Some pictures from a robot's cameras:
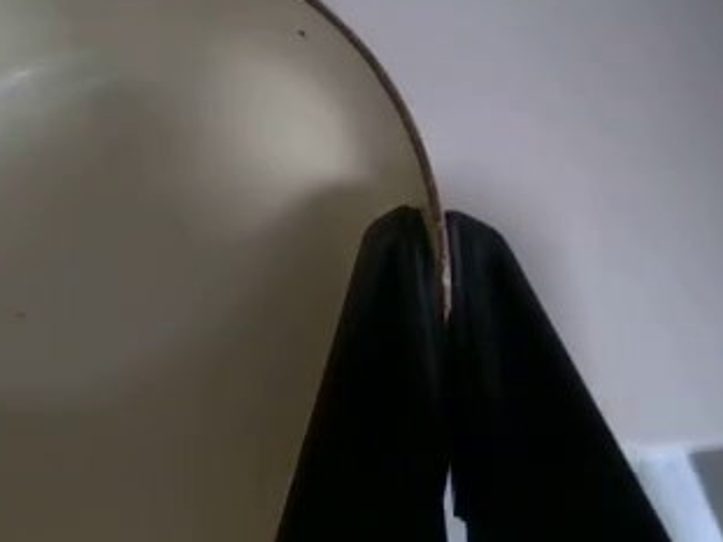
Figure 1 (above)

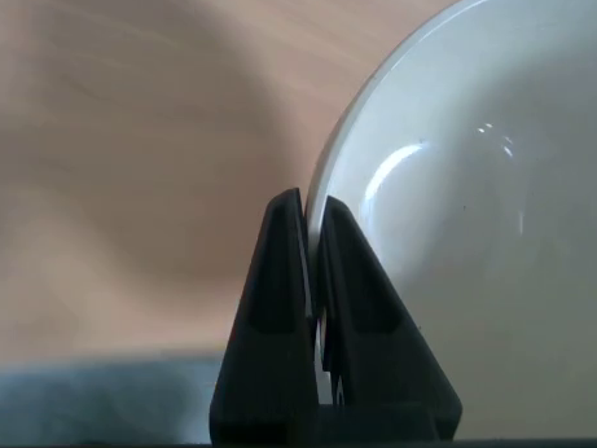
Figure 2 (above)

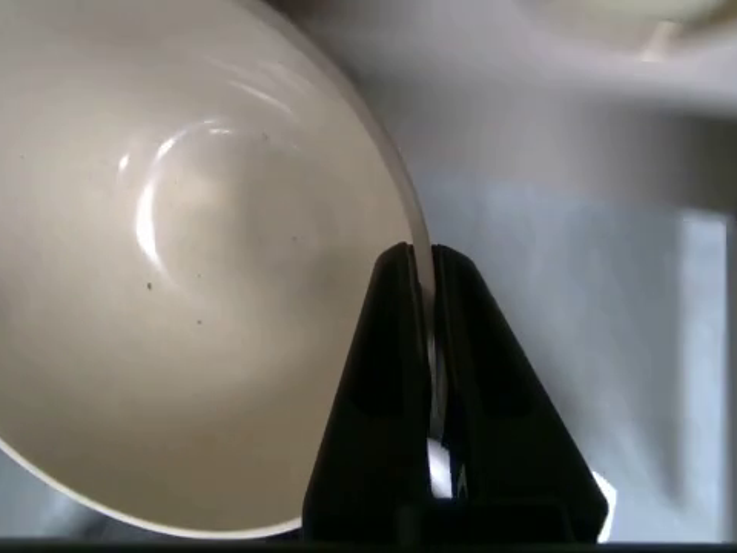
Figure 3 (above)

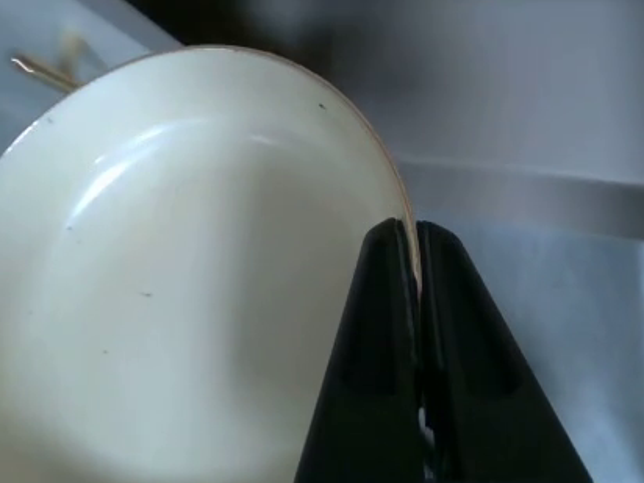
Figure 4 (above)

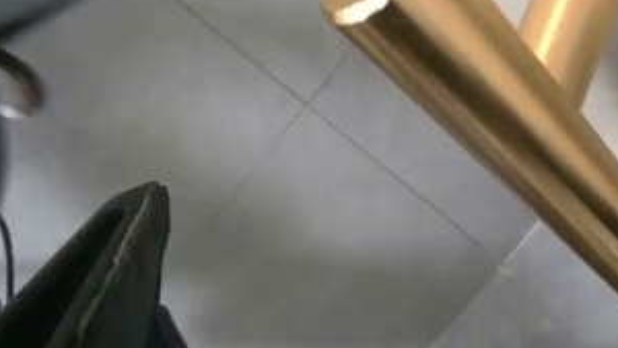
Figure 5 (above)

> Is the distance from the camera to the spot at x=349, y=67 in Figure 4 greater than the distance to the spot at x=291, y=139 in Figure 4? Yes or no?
Yes
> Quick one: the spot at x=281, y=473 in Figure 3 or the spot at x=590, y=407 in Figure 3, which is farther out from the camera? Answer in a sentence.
Out of the spot at x=590, y=407 in Figure 3 and the spot at x=281, y=473 in Figure 3, the one further from the camera is the spot at x=590, y=407 in Figure 3.
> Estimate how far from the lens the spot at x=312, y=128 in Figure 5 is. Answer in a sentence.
The camera is separated from the spot at x=312, y=128 in Figure 5 by 656 mm.
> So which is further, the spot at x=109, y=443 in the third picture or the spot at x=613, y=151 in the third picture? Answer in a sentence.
As for the spot at x=109, y=443 in the third picture and the spot at x=613, y=151 in the third picture, the farther away is the spot at x=613, y=151 in the third picture.
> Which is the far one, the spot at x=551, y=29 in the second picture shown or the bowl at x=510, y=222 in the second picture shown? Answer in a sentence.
Comparing the spot at x=551, y=29 in the second picture shown with the bowl at x=510, y=222 in the second picture shown, the object at greater depth is the bowl at x=510, y=222 in the second picture shown.
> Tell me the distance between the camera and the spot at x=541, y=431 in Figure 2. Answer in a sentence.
Relative to the camera, the spot at x=541, y=431 in Figure 2 sits at a depth of 148 mm.
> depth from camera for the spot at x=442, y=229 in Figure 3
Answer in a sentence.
The camera sees the spot at x=442, y=229 in Figure 3 at a depth of 668 mm.
